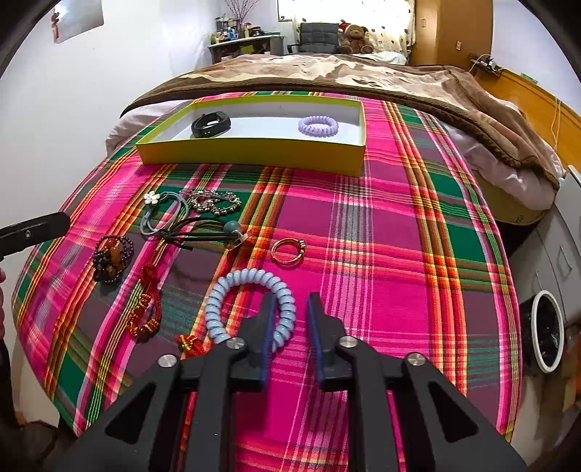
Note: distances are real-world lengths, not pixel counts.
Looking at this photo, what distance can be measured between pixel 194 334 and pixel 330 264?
9.5 centimetres

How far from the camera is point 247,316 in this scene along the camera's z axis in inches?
4.81

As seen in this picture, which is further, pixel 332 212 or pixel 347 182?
pixel 347 182

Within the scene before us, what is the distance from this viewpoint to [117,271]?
13.7 cm

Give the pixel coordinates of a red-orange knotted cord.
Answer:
(146, 301)

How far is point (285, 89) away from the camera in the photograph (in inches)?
18.93

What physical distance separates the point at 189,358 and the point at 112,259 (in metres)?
0.120

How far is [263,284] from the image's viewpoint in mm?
131

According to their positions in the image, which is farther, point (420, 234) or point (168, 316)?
point (420, 234)

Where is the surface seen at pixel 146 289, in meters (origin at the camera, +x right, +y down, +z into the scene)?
(-0.102, 0.032, 0.134)

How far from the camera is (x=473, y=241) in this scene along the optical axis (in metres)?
0.144

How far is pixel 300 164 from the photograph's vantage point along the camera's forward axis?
19.8 centimetres

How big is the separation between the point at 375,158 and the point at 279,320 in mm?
189

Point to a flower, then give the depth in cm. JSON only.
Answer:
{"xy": [163, 210], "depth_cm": 18.3}

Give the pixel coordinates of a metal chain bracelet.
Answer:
[214,202]

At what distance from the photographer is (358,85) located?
0.658 meters

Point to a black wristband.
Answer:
(211, 125)

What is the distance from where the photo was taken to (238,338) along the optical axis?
0.079 m

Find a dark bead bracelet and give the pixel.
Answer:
(110,257)

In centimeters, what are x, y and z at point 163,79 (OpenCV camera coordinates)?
(-104.8, -137.9, 126.7)

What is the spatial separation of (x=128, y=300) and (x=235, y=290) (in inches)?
3.34

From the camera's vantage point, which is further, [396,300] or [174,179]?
[174,179]

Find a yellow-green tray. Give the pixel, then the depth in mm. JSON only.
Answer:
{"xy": [251, 154], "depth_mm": 201}
